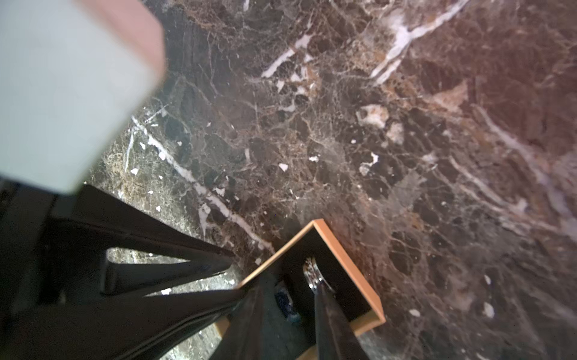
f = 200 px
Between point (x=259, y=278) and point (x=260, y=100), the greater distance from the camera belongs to point (x=260, y=100).
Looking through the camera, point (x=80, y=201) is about 7.7 cm away.
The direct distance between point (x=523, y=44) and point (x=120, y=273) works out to 22.6 cm.
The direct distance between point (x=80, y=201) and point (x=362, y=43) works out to 15.5 cm.
